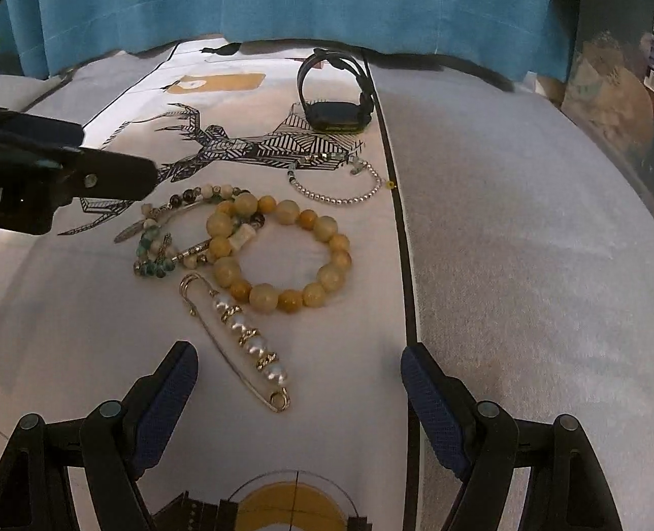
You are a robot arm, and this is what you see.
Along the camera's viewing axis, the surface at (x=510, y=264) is 6.3 in out.
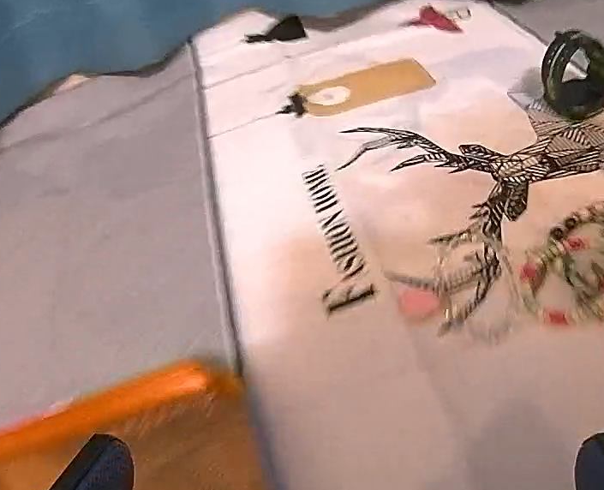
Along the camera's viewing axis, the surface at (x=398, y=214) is 12.5 in out.
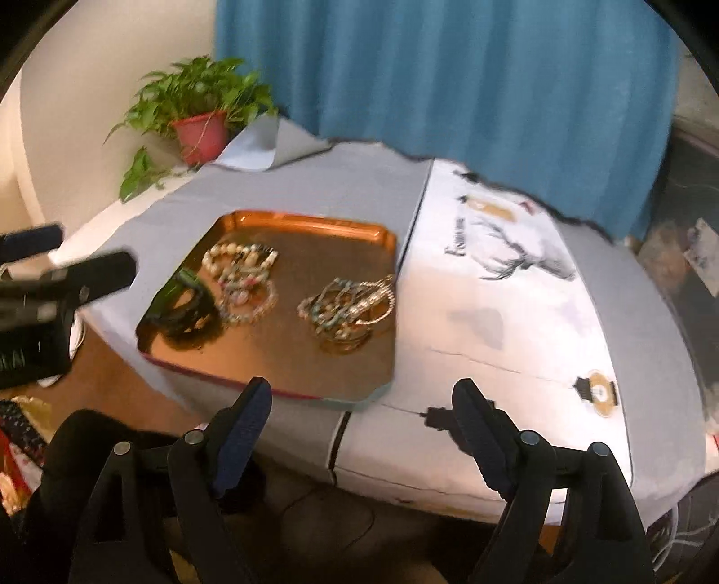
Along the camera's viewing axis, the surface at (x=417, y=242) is 14.5 in out.
